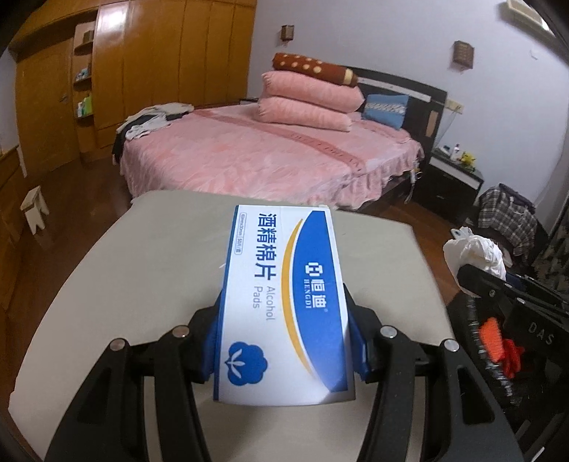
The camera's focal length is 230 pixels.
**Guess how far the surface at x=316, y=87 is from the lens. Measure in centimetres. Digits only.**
112.5

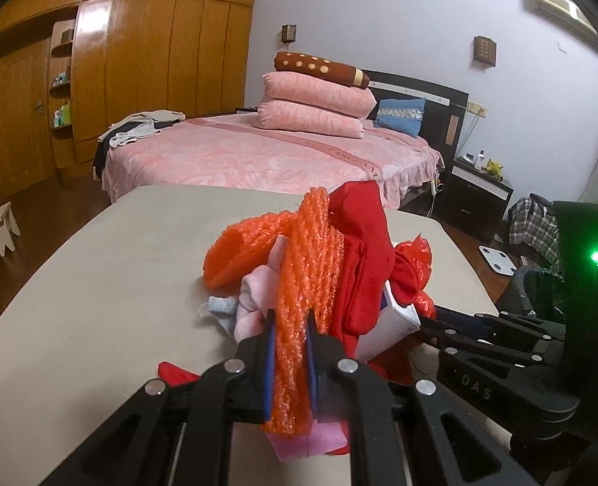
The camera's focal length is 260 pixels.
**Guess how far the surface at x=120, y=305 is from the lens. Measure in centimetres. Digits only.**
18.7

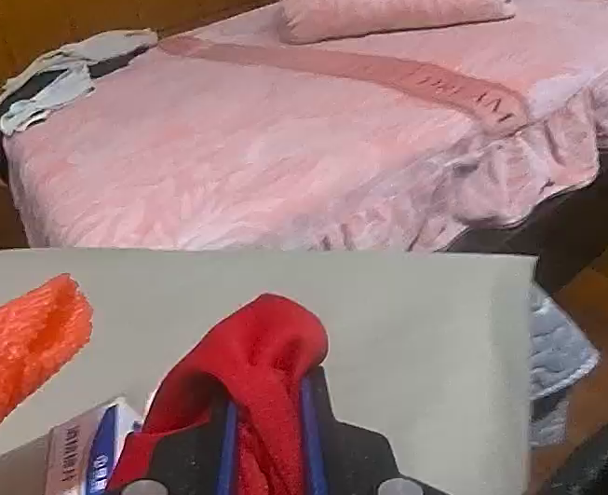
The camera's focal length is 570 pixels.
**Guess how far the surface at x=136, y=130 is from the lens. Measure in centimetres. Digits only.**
106.0

